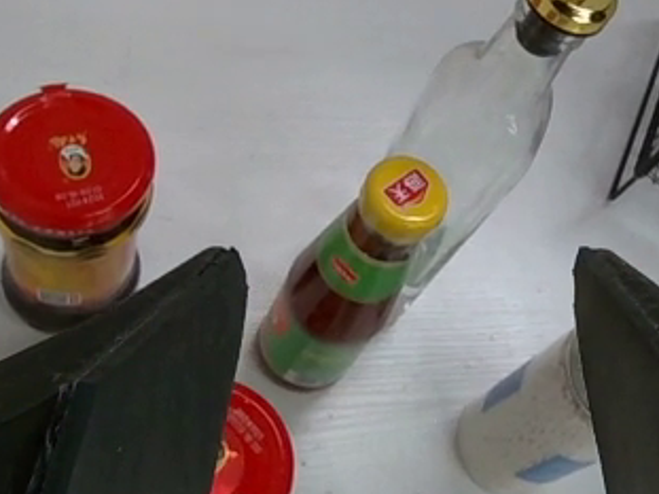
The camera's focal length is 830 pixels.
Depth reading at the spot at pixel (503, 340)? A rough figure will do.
Depth: 51 cm.
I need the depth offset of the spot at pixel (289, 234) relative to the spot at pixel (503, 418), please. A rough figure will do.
About 9 cm further away.
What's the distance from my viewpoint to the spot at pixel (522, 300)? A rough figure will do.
The depth is 52 cm.
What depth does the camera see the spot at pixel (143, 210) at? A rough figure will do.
37 cm from the camera.
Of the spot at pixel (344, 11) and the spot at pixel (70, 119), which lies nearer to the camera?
It looks like the spot at pixel (70, 119) is nearer.
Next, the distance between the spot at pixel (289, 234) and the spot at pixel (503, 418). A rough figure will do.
Close to 17 cm.
